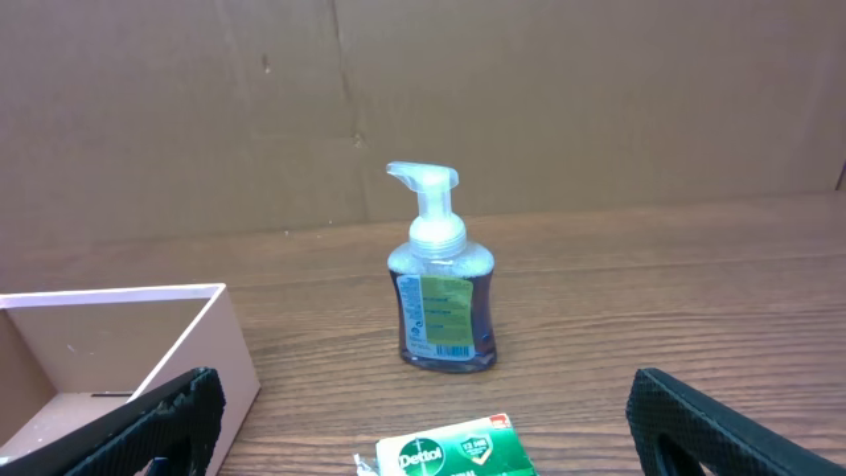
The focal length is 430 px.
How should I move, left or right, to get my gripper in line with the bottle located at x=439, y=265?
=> Right
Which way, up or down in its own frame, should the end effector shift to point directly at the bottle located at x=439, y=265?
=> Down
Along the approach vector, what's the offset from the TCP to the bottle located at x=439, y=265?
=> Around 0.203 metres
